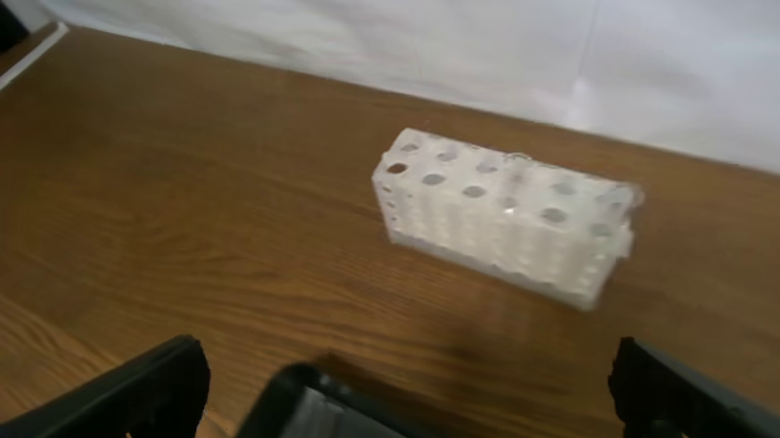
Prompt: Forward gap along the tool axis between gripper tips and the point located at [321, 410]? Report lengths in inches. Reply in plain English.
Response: 5.2 in or so.

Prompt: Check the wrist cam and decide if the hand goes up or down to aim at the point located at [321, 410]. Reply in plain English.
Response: Down.

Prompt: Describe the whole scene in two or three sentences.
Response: A white plastic rack with rows of round holes sits on a brown wood-grain table, in front of a white sheet-like backdrop. Part of a dark-rimmed object shows at the bottom edge, between two dark gripper fingers. The picture is somewhat blurry.

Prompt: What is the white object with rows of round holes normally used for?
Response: Holding test tubes upright

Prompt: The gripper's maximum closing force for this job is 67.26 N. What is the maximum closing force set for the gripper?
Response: 67.26 N

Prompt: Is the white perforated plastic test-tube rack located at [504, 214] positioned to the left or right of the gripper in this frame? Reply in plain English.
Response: Right, I think.

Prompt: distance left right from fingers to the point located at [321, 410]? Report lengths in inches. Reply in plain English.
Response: About 2.6 in to the left, I think.

